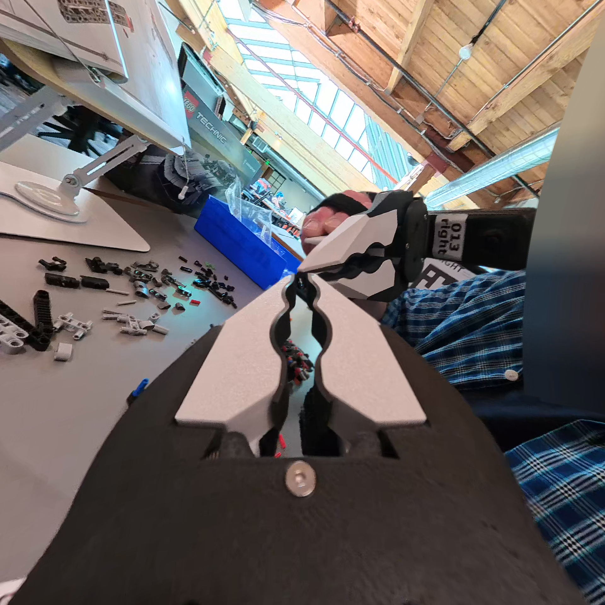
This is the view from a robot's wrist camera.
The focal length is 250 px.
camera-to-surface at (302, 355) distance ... 16.9 inches.
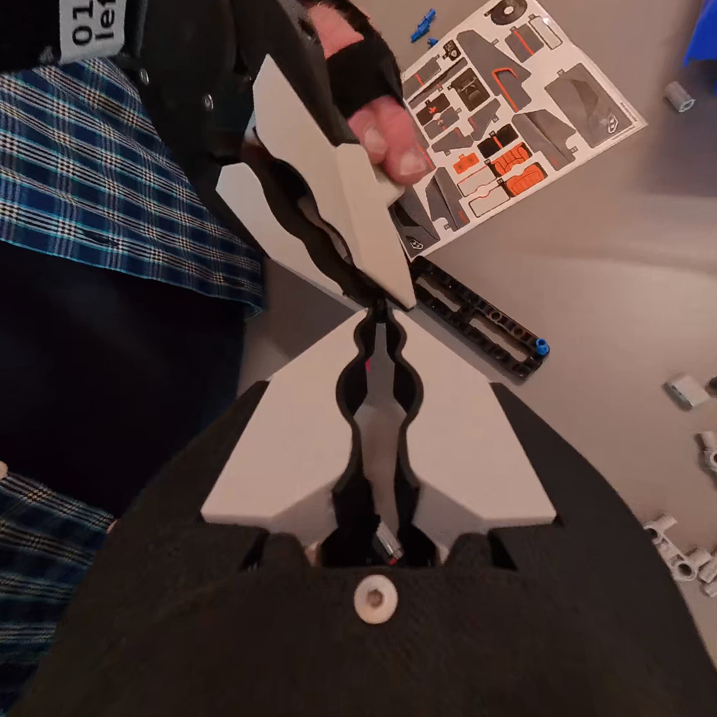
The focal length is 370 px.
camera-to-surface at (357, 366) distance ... 4.0 inches.
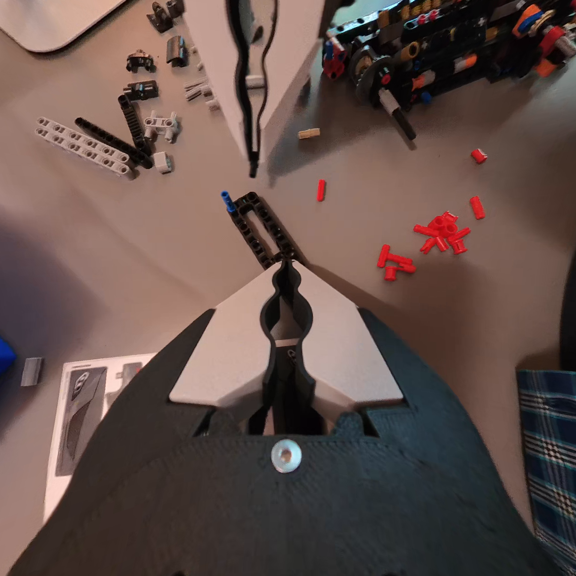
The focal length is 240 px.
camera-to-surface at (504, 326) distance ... 5.7 inches.
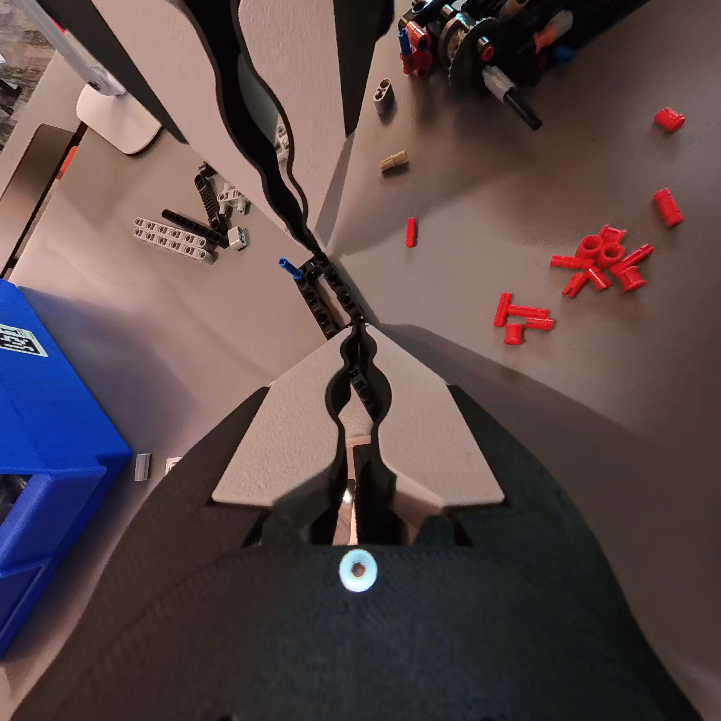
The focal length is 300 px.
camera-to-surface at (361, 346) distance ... 5.2 inches.
